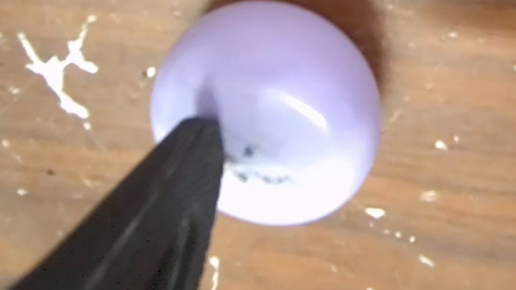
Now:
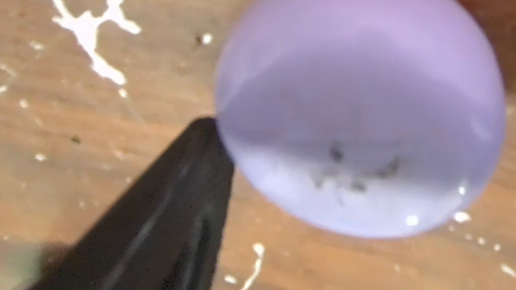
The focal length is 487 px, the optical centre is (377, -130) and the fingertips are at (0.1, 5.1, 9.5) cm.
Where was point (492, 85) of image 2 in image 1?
[370, 91]
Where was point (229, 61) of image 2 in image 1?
[161, 87]
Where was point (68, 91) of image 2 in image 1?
[42, 128]
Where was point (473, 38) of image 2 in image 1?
[351, 54]
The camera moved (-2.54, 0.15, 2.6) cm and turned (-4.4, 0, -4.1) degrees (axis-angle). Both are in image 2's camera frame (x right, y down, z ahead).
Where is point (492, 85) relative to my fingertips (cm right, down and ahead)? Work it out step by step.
Same point in image 1: (370, 91)
Lens distortion: small
Corrected for the turn = (370, 91) rotated by (4.4, 0, 4.1) degrees = (356, 46)
Disparity in x = 356 - 492 = -136 px
Pixels from centre = 356 - 377 = -21 px
Depth = (focal length * move right - pixels from centre * move ahead) / disparity = (487 * (-2.54) - (-21) * 2.6) / (-136) = (-1236.98 - (-54.6)) / (-136) = -1182.38 / (-136) = 8.7 cm
Right of the camera: about 2.1 cm
Down from the camera: about 3.6 cm
From the fingertips = (right, down, depth) - fingertips = (2.1, 3.6, 8.7) - (0.1, 5.1, 9.5) = (2.0, -1.5, -0.8) cm
Is that point where the fingertips would close? maybe
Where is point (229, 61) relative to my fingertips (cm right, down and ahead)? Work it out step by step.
Same point in image 1: (161, 87)
Lens distortion: small
Corrected for the turn = (161, 87) rotated by (4.4, 0, 4.1) degrees = (154, 28)
Disparity in x = 154 - 229 = -75 px
Pixels from centre = 154 - 377 = -223 px
Depth = (focal length * move right - pixels from centre * move ahead) / disparity = (487 * (-2.54) - (-223) * 2.6) / (-75) = (-1236.98 - (-579.8)) / (-75) = -657.18 / (-75) = 8.8 cm
Right of the camera: about -2.7 cm
Down from the camera: about 3.2 cm
From the fingertips = (right, down, depth) - fingertips = (-2.7, 3.2, 8.8) - (0.1, 5.1, 9.5) = (-2.8, -1.9, -0.7) cm
Is that point where the fingertips would close? no
